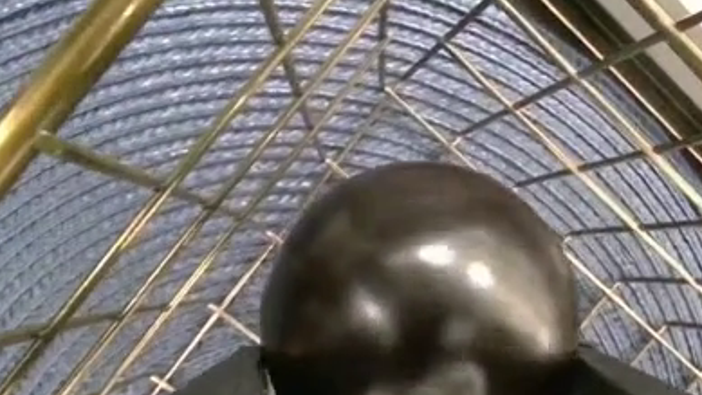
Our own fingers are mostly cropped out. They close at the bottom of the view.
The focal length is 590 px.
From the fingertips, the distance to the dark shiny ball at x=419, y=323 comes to 2.5 cm.
